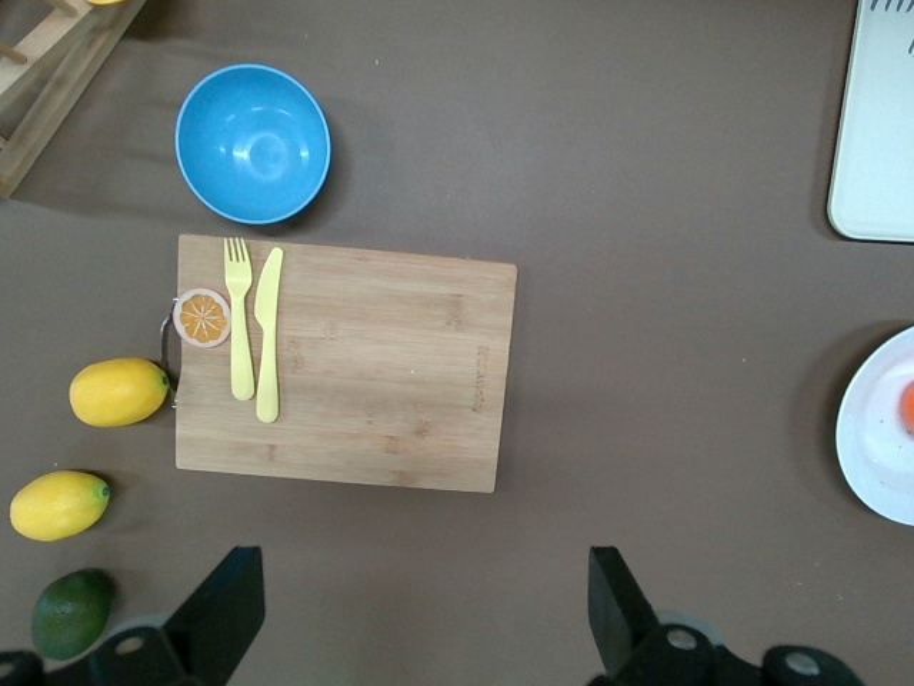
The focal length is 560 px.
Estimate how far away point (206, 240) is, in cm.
53.2
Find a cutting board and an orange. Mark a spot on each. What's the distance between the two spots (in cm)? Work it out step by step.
Cutting board: at (394, 339), depth ≈ 55.1 cm
Orange: at (202, 317), depth ≈ 53.8 cm
Offset in the image plane ≈ 18.8 cm
Depth offset = 55.1 - 53.8 = 1.3 cm
Total distance = sqrt(offset in the image plane^2 + depth offset^2) = sqrt(18.8^2 + 1.3^2) = 18.8 cm
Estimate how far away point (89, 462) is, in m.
0.568
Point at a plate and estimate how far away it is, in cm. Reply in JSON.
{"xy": [874, 439], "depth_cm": 59.7}
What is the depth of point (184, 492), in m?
0.576
